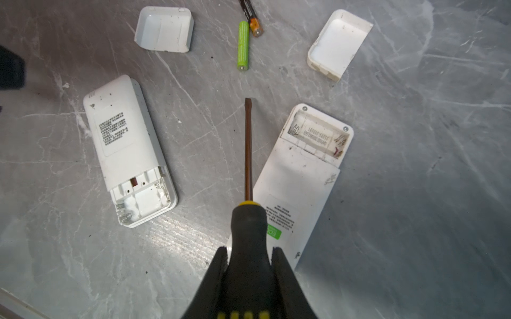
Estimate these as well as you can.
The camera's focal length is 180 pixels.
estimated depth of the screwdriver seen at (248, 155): 12.7 centimetres
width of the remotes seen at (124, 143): 5.4 centimetres
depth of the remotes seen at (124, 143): 16.0 centimetres
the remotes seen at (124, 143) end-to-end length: 12.7 centimetres
